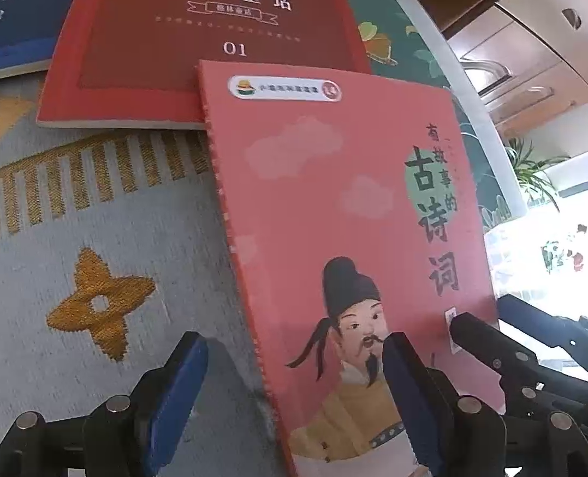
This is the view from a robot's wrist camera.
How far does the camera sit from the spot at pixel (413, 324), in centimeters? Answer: 15.7
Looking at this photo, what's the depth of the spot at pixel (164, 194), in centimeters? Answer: 13.0
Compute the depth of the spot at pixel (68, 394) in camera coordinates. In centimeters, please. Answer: 9.5
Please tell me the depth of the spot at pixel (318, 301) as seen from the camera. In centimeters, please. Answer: 13.3
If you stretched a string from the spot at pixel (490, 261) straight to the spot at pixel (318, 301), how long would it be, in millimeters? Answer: 161
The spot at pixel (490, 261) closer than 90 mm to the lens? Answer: No
